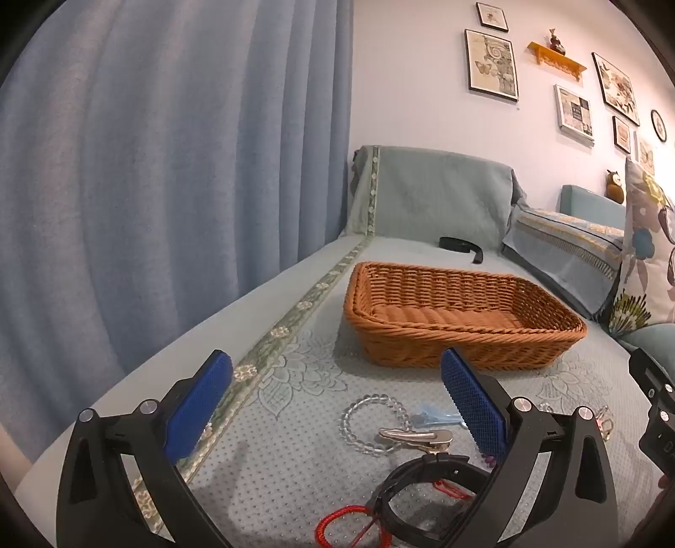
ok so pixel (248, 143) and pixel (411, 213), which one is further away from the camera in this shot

Pixel (411, 213).

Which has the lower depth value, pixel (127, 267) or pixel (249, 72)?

Pixel (127, 267).

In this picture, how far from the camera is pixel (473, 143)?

42.9 inches.

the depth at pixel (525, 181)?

42.0 inches.

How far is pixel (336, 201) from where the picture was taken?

44.8 inches.

